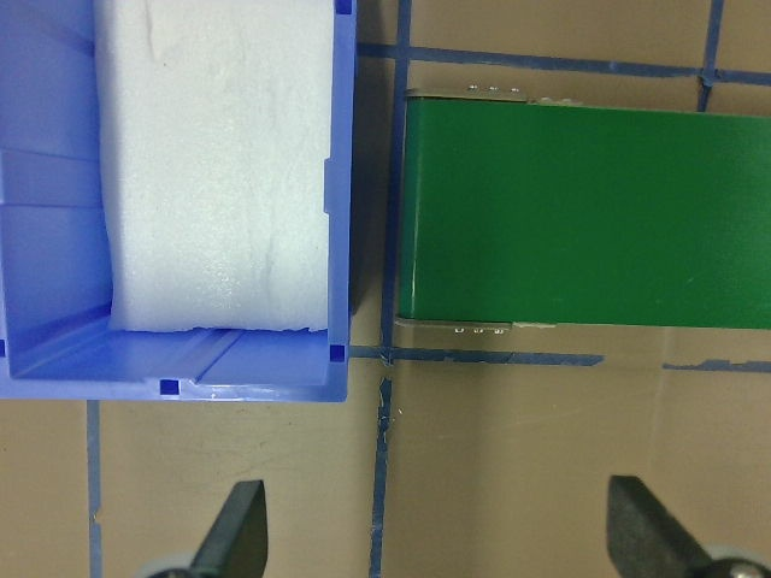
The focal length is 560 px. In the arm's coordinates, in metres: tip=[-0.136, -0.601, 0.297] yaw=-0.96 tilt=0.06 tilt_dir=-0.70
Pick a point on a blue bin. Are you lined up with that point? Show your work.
Blue bin: pixel (60, 352)
Where the gripper would land: (385, 325)
Offset right in the picture ≈ -0.214 m
Offset up in the picture ≈ 0.003 m
Picture right, in the arm's axes = (cos(yaw), sin(yaw)) = (cos(-0.96), sin(-0.96)) = (0.574, -0.819)
Picture up, in the arm's axes = (-sin(yaw), cos(yaw)) = (0.819, 0.574)
Move = offset right · picture right + offset up · picture up = -0.214 · (0.574, -0.819) + 0.003 · (0.819, 0.574) = (-0.120, 0.177) m
Target = tip + move = (-0.136, -0.601) + (-0.120, 0.177) = (-0.256, -0.424) m
Length of the move = √((-0.120)² + 0.177²) = 0.214 m
Lined up (within 0.02 m)? 0.214 ≥ 0.02, so no
